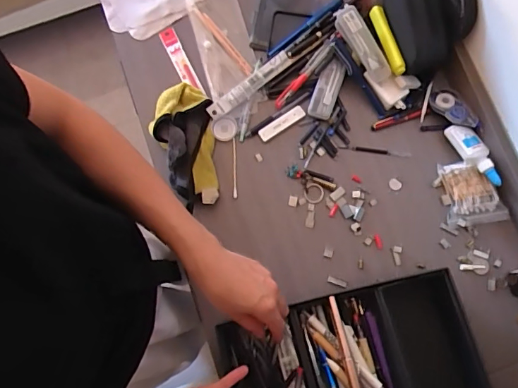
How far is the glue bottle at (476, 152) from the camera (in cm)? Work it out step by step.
Edge pixels: (453, 125), (500, 186)
Physical span ≈ 11.5 cm
Span in pixels = √((500 − 453)² + (186 − 125)²) = 77 px
Focal length ≈ 430 px
Distance = focal length × physical span ÷ span in pixels = 430 × 11.5 ÷ 77 = 64.2 cm
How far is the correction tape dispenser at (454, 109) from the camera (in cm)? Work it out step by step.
Edge pixels: (431, 92), (478, 125)
Physical span ≈ 8.6 cm
Span in pixels = √((478 − 431)² + (125 − 92)²) = 57 px
Distance = focal length × physical span ÷ span in pixels = 430 × 8.6 ÷ 57 = 64.9 cm
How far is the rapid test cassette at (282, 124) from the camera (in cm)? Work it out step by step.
Edge pixels: (260, 138), (303, 109)
Physical span ≈ 8.1 cm
Span in pixels = √((303 − 260)² + (138 − 109)²) = 52 px
Distance = focal length × physical span ÷ span in pixels = 430 × 8.1 ÷ 52 = 67.0 cm
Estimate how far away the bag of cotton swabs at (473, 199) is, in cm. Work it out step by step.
Edge pixels: (460, 162), (472, 225)
Physical span ≈ 9.6 cm
Span in pixels = √((472 − 460)² + (225 − 162)²) = 64 px
Distance = focal length × physical span ÷ span in pixels = 430 × 9.6 ÷ 64 = 64.5 cm
